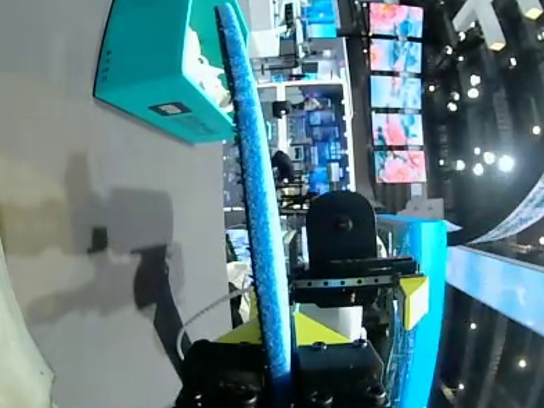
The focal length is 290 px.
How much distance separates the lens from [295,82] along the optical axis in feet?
20.479

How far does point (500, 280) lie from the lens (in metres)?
3.359

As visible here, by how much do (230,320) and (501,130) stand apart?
5250mm

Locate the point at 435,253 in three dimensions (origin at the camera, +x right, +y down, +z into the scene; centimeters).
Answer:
(142.4, 43.8, 226.0)

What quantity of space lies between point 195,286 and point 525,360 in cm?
503.1

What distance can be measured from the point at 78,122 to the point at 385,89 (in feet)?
22.266

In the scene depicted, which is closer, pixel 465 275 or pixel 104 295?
pixel 104 295

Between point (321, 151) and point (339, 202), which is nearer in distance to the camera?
point (339, 202)

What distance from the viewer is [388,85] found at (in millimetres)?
5923

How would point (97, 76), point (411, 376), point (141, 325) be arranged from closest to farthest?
point (97, 76) → point (141, 325) → point (411, 376)

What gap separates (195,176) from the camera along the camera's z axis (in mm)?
701

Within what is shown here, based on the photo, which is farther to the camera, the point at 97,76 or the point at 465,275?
the point at 465,275

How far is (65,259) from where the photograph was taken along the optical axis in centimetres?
27.4

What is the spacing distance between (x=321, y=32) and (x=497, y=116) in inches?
167.08

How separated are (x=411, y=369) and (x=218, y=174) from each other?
2.716 meters

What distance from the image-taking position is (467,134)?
4.735m

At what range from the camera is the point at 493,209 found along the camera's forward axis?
4023 mm

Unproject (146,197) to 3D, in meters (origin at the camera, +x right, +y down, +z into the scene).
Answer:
(-0.217, -0.012, 0.471)

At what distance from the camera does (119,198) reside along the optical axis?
15.55 inches

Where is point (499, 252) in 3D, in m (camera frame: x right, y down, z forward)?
(3.842, 0.824, 3.846)

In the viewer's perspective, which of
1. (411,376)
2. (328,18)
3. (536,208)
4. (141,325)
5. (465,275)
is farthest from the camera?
(328,18)

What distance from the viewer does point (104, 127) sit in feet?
1.158

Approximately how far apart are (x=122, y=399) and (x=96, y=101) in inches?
16.45
